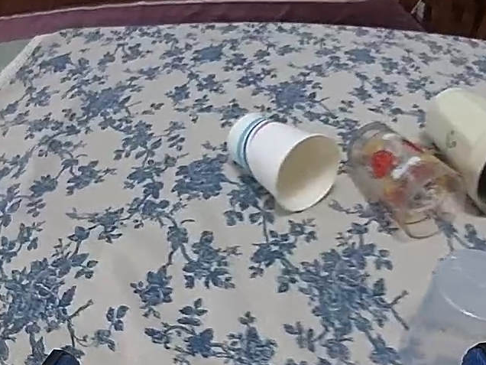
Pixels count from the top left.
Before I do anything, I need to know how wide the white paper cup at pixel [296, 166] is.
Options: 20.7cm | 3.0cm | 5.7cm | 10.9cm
5.7cm

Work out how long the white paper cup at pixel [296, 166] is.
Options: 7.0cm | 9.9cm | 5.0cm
9.9cm

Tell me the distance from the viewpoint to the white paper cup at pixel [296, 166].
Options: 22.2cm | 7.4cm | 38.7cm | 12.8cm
38.7cm

